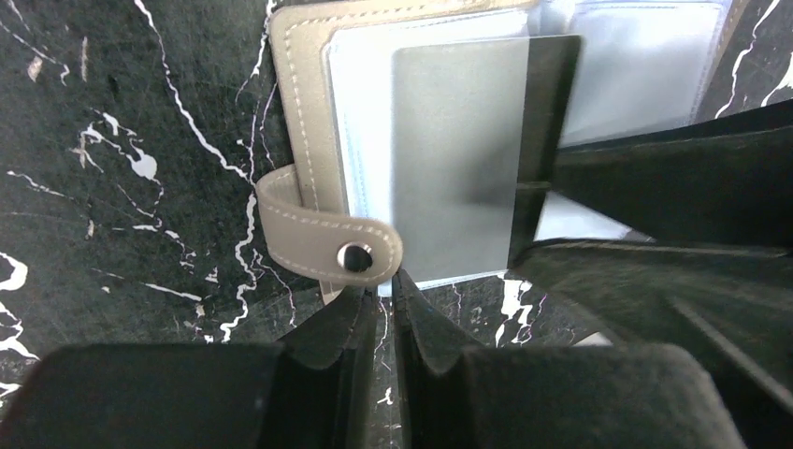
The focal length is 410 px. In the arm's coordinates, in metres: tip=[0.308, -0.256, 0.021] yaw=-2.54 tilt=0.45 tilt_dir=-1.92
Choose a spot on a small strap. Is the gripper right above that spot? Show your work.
Small strap: pixel (307, 234)
Where the gripper would land: (376, 265)
Error right in the image ≈ -0.027 m
Error up in the image ≈ 0.038 m
Image right, in the arm's axes = (cos(yaw), sin(yaw)) = (cos(-2.54), sin(-2.54)) = (-0.824, -0.566)
Image up, in the arm's axes = (-sin(yaw), cos(yaw)) = (0.566, -0.824)
Move = error right · image right + error up · image up = -0.027 · (-0.824, -0.566) + 0.038 · (0.566, -0.824) = (0.044, -0.016) m
Target = tip + move = (0.308, -0.256) + (0.044, -0.016) = (0.352, -0.272) m
Length of the move = √(0.044² + (-0.016)²) = 0.047 m
Lined up (within 0.02 m)? 0.047 ≥ 0.02, so no
